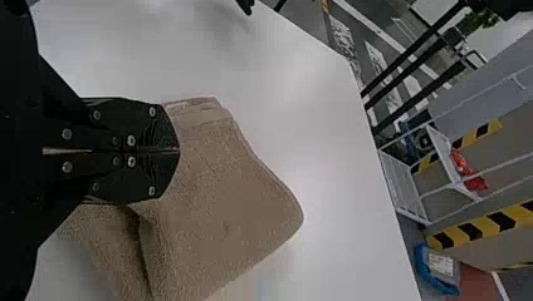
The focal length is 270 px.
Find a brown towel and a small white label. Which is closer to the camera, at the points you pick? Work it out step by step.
Brown towel: at (224, 216), depth ≈ 26.3 cm
Small white label: at (441, 262), depth ≈ 174.3 cm
Comparison: 26.3 < 174.3
Closer to the camera: brown towel
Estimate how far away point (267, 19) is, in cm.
65.8
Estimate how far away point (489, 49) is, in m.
5.006
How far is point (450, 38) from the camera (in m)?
1.716
